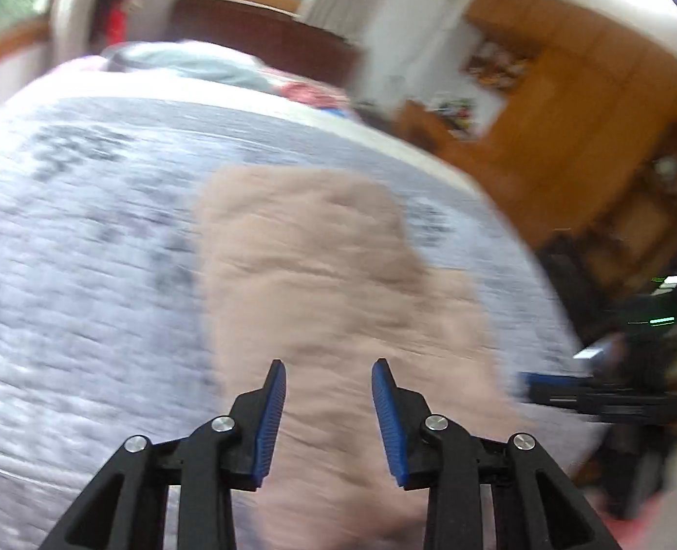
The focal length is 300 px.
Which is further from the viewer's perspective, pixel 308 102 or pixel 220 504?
pixel 308 102

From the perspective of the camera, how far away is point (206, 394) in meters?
0.197

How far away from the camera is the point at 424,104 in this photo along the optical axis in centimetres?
267.8

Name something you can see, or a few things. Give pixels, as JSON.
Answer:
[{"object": "pale grey quilted spread", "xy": [61, 275]}]

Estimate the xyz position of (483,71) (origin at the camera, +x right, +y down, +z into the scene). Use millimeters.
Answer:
(1553, -2173, 2352)

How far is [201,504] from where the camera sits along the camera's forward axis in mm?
44

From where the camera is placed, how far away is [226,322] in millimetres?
226

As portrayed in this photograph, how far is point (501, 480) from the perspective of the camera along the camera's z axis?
5.9 cm

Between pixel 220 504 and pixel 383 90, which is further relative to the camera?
pixel 383 90

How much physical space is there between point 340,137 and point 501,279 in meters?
0.485

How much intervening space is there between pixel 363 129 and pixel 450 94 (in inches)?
111.36

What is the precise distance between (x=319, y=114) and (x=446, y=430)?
0.810m

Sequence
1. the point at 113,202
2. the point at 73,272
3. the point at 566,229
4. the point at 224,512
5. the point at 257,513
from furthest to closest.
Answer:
the point at 566,229 → the point at 113,202 → the point at 73,272 → the point at 257,513 → the point at 224,512

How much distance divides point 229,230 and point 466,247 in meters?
0.493

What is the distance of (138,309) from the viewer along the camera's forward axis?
20.7 cm

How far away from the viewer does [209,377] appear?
0.679 ft

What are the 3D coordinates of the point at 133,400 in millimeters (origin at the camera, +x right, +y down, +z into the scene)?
(-148, 89, 165)

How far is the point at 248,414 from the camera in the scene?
8.0 centimetres
